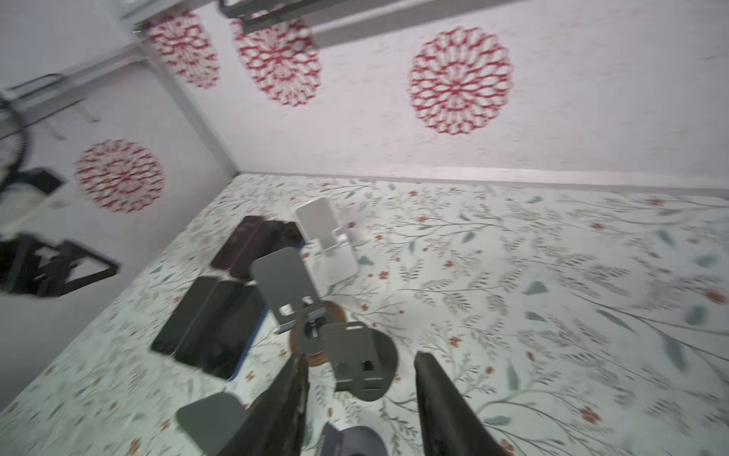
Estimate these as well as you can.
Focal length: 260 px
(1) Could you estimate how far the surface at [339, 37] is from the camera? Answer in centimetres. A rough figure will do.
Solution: 47 centimetres
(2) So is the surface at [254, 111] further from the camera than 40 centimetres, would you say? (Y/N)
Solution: Y
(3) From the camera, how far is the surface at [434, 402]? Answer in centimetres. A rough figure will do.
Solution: 7 centimetres
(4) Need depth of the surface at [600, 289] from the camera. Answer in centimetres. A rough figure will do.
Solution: 33 centimetres
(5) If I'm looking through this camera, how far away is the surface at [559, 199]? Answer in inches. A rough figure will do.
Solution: 17 inches
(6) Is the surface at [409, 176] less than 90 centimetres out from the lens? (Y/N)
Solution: Y
